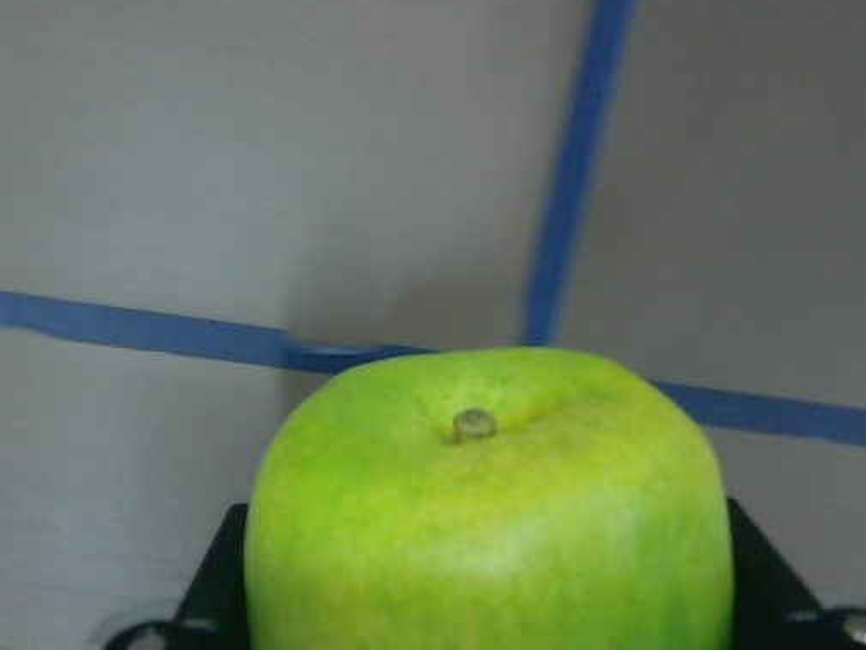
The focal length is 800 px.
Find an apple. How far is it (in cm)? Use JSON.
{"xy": [477, 499], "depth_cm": 12.9}
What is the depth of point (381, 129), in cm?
18.9
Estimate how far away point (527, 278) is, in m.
0.195
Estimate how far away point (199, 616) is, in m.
0.113
